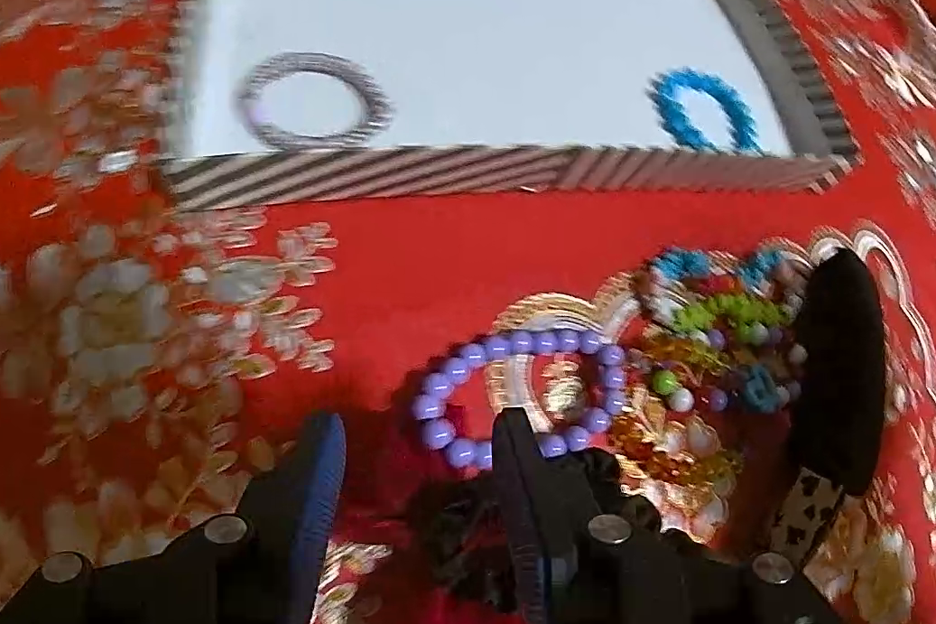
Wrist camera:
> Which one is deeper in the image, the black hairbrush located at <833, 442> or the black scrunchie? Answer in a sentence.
In terms of distance to the camera, between the black scrunchie and the black hairbrush located at <833, 442> the larger belongs to the black hairbrush.
